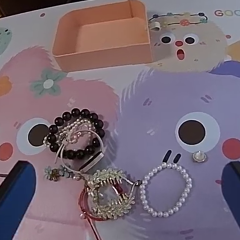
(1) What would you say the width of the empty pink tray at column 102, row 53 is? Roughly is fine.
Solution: The empty pink tray at column 102, row 53 is approximately 7 inches in width.
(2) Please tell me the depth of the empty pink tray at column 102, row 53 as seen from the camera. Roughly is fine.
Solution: The camera depth at the empty pink tray at column 102, row 53 is 17 inches.
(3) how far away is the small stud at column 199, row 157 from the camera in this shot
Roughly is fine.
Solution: The distance between the camera and the small stud at column 199, row 157 comes out to 14 inches.
